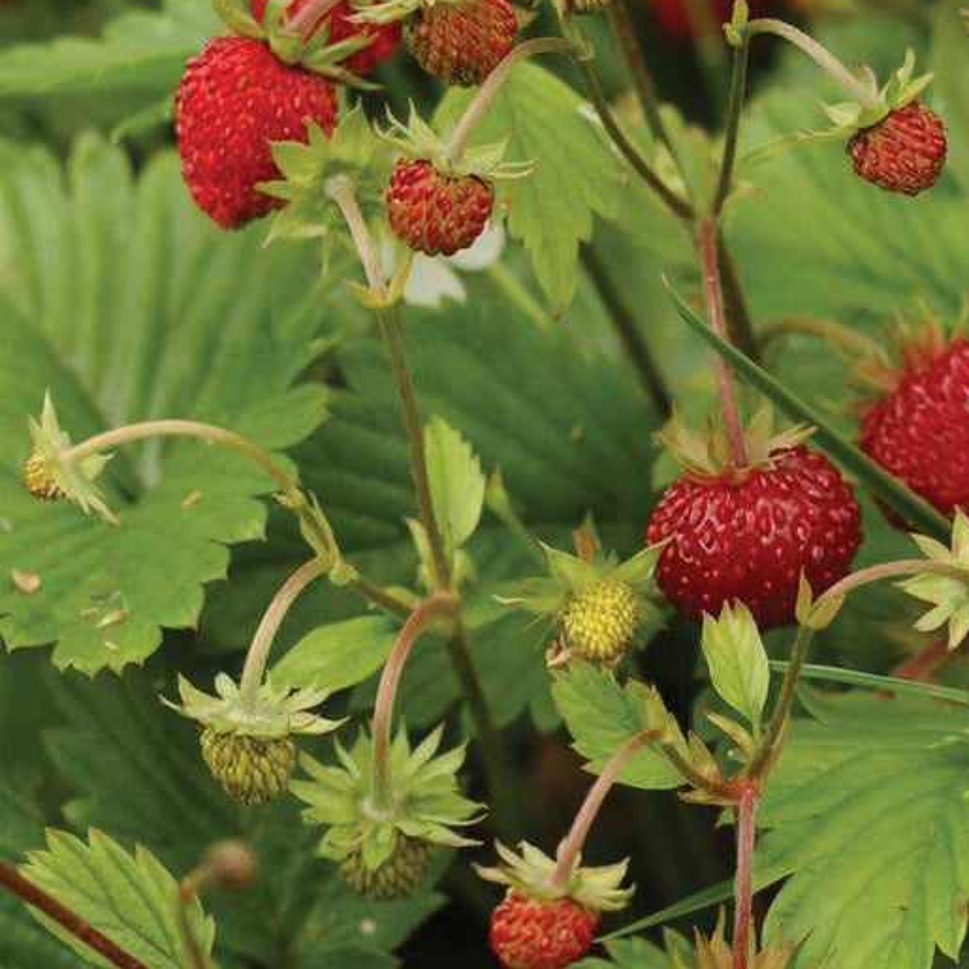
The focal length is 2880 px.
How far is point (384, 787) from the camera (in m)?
0.199
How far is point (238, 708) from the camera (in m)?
0.198
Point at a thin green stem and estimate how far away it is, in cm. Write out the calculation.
Position in the image: (392, 693)
Edge pixels: (377, 804), (424, 599)
Apparent size = sqrt((424 - 377)^2 + (804 - 599)^2) = 210 px
Physical size ≈ 1.4 cm
Depth = focal length * physical size / apparent size = 2880 * 1.4 / 210 = 19.2 cm
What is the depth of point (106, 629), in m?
0.223
